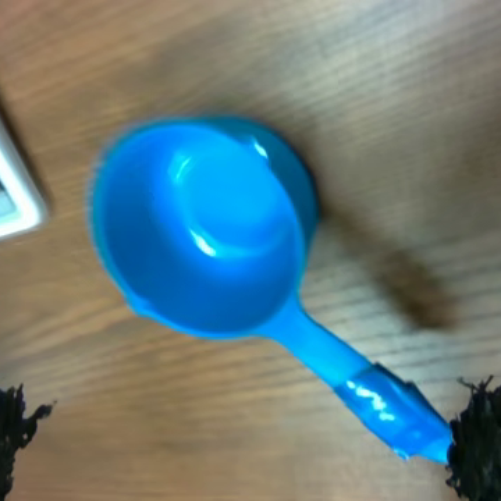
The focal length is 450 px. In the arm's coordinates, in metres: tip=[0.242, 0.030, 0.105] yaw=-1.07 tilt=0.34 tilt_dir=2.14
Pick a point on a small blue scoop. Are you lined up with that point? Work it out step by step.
Small blue scoop: at (203, 201)
Going straight down, the gripper lands at: (339, 212)
Error right in the image ≈ -0.056 m
Error up in the image ≈ 0.006 m
Image right, in the arm's axes = (cos(yaw), sin(yaw)) = (cos(-1.07), sin(-1.07)) = (0.480, -0.877)
Image up, in the arm's axes = (-sin(yaw), cos(yaw)) = (0.877, 0.480)
Move = error right · image right + error up · image up = -0.056 · (0.480, -0.877) + 0.006 · (0.877, 0.480) = (-0.022, 0.052) m
New position = tip + move = (0.242, 0.030) + (-0.022, 0.052) = (0.220, 0.082) m
Length of the move = √((-0.022)² + 0.052²) = 0.056 m
Lined up (within 0.02 m)? 0.056 ≥ 0.02, so no
